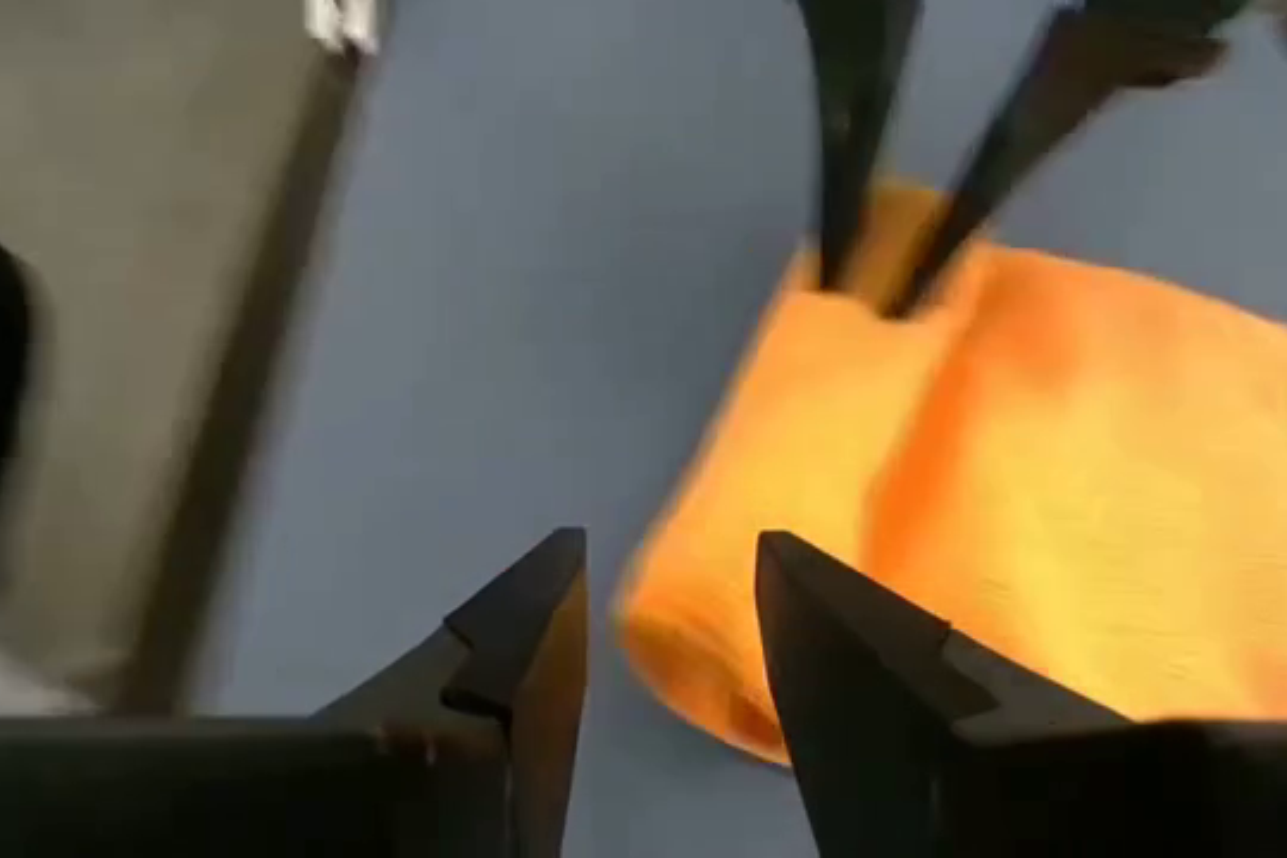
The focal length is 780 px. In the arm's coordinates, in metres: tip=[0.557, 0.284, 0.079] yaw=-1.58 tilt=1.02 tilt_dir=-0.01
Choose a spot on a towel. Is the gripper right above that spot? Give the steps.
Towel: pixel (1068, 504)
Where the gripper would land: (636, 729)
Offset right in the picture: about 0.113 m
Offset up in the picture: about 0.056 m
Picture right, in the arm's axes = (cos(yaw), sin(yaw)) = (cos(-1.58), sin(-1.58)) = (-0.009, -1.000)
Picture up, in the arm's axes = (-sin(yaw), cos(yaw)) = (1.000, -0.009)
Move = offset right * picture right + offset up * picture up = 0.113 * (-0.009, -1.000) + 0.056 * (1.000, -0.009) = (0.055, -0.114) m
Goal = tip + move = (0.557, 0.284) + (0.055, -0.114) = (0.612, 0.170) m
Distance to move = sqrt(0.055^2 + (-0.114)^2) = 0.127 m
Lined up (within 0.02 m)? 0.127 >= 0.02, so no
